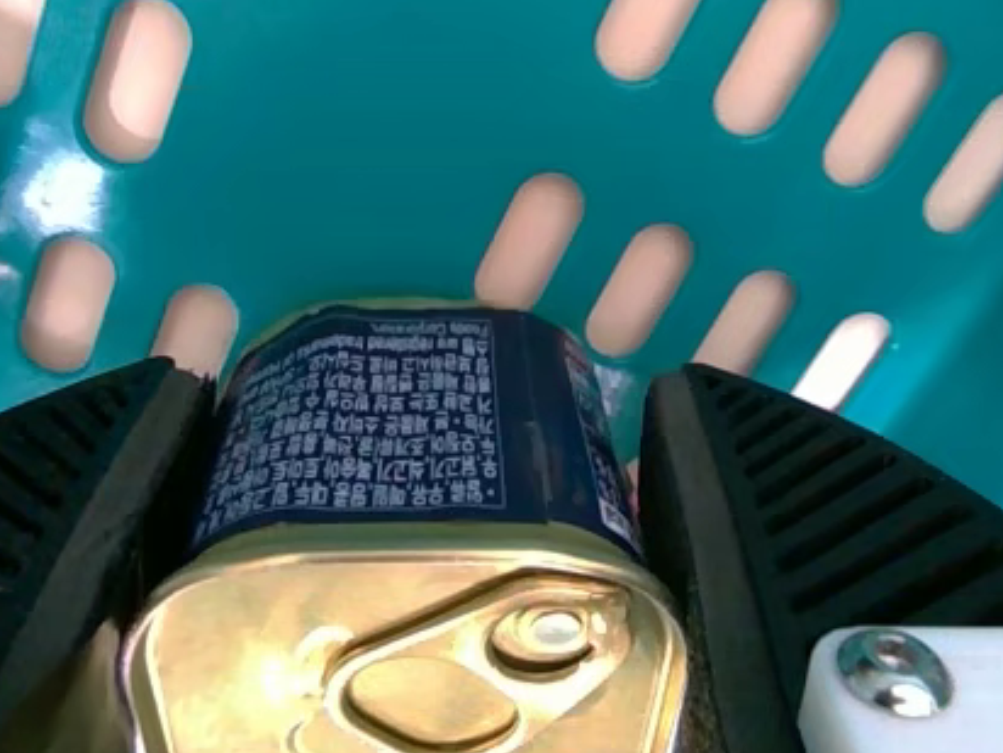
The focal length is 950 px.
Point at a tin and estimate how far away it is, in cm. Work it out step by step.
Pixel: (405, 678)
Endpoints: (152, 604), (668, 604)
Size in the image = 668 - 152 = 516 px
Physical size ≈ 5.1 cm
Distance = focal length × physical size / size in the image = 950 × 5.1 / 516 = 9.4 cm
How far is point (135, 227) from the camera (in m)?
0.129
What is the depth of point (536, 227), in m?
0.133
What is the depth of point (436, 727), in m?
0.101
